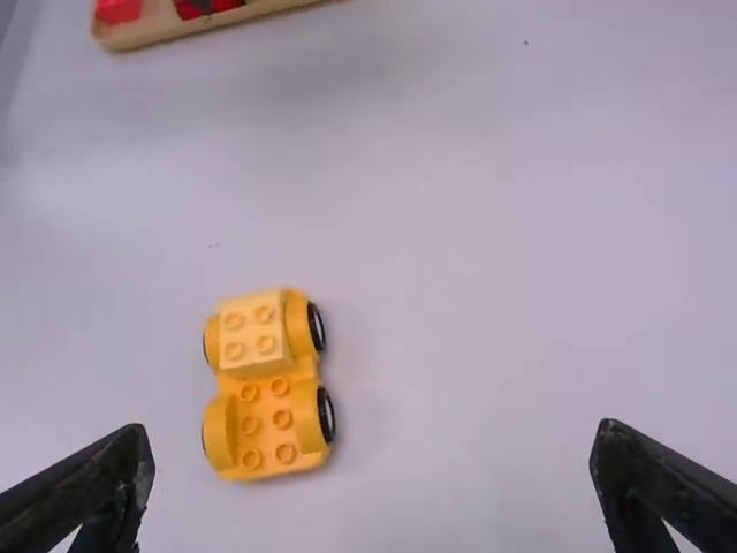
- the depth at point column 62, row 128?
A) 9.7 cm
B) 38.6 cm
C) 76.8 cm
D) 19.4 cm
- B
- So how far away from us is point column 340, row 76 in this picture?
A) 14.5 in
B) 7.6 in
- A
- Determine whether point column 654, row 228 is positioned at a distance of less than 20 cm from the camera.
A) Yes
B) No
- B
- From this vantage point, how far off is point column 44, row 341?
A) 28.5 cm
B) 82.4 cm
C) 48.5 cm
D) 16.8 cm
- A
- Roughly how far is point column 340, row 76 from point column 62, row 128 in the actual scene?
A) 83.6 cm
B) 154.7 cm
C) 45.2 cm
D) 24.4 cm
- D
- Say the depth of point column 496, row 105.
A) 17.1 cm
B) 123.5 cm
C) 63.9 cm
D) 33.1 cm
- D
